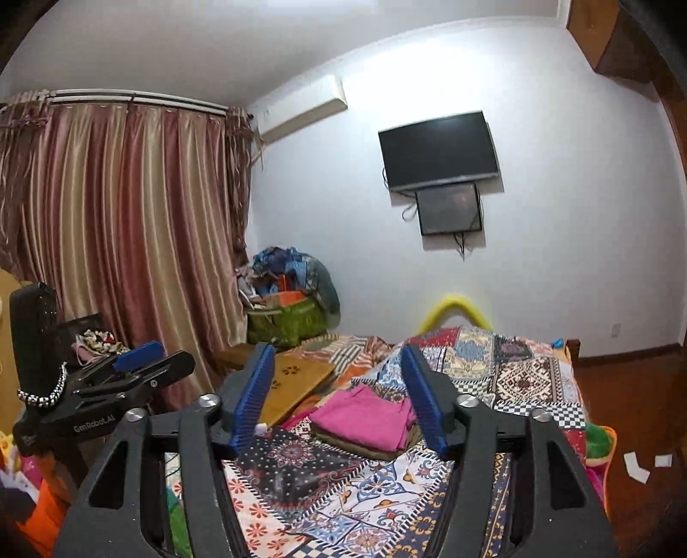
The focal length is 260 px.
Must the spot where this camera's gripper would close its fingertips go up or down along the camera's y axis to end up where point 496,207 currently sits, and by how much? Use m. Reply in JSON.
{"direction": "up", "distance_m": 0.502}

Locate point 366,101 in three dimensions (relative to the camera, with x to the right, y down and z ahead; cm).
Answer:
(21.9, -134.1, 159.5)

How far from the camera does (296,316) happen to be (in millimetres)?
1824

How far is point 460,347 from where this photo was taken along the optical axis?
846 mm

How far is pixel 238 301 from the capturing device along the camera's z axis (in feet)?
6.43

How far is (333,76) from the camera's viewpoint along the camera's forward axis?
1.55m

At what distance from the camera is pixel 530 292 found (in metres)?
1.33

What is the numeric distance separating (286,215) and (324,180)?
469 mm

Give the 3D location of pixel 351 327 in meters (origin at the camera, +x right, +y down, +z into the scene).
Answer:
(0.120, 0.331, 2.063)

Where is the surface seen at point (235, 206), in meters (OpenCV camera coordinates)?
(-0.884, -0.683, 2.135)

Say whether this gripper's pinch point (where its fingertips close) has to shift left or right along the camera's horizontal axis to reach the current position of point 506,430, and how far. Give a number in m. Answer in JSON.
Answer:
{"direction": "right", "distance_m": 0.055}

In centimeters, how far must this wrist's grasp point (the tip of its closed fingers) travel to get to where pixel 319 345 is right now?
128.5

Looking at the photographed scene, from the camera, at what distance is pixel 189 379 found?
1.49m

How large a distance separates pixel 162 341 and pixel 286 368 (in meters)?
0.93

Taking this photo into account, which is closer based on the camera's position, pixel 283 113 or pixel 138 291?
pixel 138 291

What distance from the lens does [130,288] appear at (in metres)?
1.31

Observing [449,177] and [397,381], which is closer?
[397,381]

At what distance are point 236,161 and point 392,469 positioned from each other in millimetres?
2448

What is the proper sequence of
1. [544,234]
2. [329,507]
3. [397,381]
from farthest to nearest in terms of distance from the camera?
[544,234] → [397,381] → [329,507]

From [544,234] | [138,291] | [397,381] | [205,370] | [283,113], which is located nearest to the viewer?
[397,381]

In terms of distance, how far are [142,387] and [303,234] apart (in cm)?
205.7

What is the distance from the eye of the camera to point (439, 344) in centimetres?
89.0

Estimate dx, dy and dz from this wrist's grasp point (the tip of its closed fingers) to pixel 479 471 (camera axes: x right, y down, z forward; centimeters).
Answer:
(3.7, 1.3, -8.0)

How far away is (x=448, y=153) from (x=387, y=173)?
42.7 cm

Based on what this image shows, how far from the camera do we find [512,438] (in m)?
0.06

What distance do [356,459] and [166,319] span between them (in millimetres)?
1522

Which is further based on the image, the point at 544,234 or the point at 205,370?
the point at 205,370
